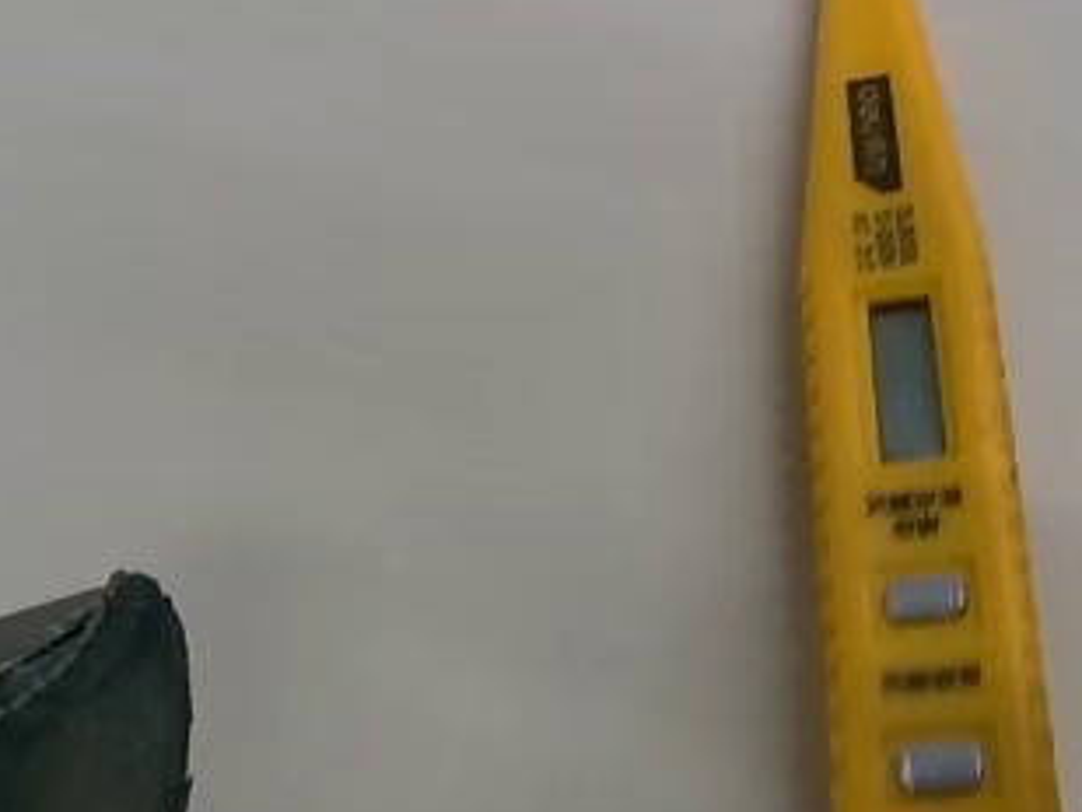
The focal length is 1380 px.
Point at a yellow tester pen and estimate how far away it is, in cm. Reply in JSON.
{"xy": [943, 768], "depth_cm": 10.4}
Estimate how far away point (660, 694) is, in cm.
11.7
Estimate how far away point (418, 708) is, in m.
0.116
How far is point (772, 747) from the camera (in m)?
0.115
